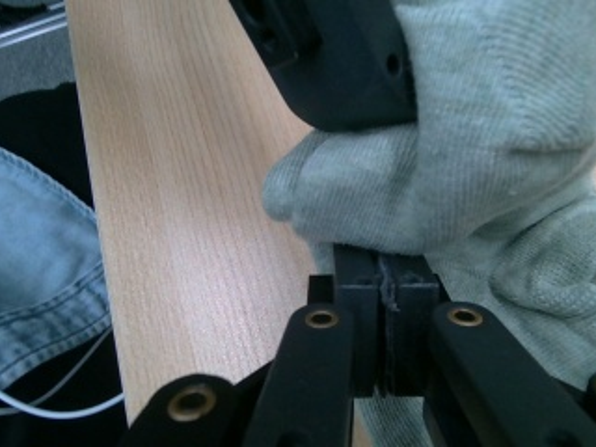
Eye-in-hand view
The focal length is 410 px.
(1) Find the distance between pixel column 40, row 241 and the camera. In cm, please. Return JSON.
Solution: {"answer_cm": 20.6}
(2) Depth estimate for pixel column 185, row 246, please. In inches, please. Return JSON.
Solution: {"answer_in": 5.0}
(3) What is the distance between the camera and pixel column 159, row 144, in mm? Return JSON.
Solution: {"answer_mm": 141}
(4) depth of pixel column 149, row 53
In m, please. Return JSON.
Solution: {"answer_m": 0.156}
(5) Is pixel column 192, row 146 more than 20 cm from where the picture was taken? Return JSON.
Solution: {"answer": false}
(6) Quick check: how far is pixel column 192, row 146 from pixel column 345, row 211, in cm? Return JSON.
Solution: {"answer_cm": 8.4}
